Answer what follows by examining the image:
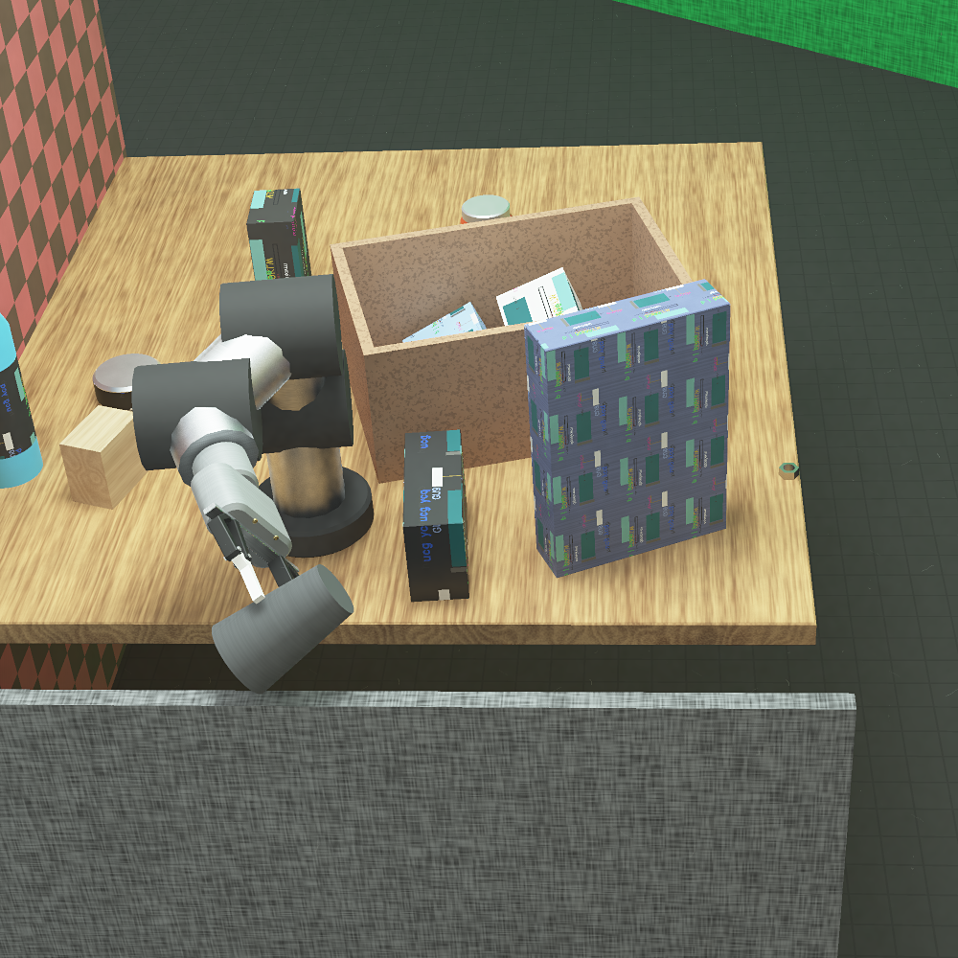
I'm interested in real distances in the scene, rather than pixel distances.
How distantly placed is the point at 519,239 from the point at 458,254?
76 millimetres

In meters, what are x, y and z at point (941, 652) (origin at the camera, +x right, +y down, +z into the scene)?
(0.672, 0.253, 2.669)

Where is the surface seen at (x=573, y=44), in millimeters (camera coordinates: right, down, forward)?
(236, -1085, 4583)

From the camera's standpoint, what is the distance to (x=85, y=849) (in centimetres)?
172.9

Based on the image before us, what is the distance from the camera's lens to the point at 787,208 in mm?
3809

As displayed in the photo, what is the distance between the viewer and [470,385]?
79.44 inches

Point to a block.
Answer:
(102,458)

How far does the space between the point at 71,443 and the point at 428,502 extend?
0.437 m

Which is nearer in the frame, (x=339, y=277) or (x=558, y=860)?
(x=558, y=860)

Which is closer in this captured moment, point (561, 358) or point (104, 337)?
point (561, 358)

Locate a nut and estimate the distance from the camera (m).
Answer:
[788, 470], 2.036 m

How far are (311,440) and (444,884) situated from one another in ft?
1.564

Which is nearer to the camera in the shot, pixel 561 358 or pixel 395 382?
pixel 561 358

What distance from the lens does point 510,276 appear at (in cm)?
223.7

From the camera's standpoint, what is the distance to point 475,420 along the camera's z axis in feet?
6.709

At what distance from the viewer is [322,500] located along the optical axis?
195.5 centimetres

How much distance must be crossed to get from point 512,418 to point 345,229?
2.064 ft

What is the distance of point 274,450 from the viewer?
191.3cm

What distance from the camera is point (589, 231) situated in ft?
7.298
